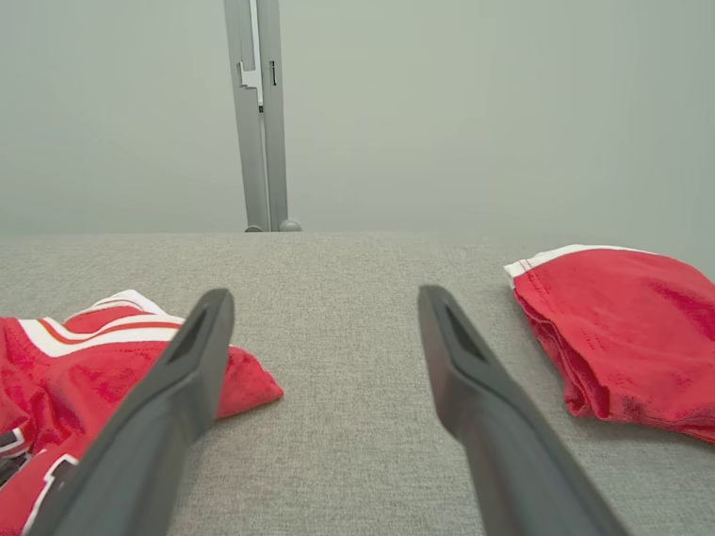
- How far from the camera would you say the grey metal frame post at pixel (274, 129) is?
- 74.5 centimetres from the camera.
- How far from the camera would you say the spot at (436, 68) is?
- 71.8 centimetres from the camera.
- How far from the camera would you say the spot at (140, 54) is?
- 66.3 centimetres from the camera.
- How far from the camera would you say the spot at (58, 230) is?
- 77.8 centimetres from the camera.
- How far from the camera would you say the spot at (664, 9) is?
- 70.2 centimetres from the camera.
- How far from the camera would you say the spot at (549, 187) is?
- 82.6 centimetres from the camera.
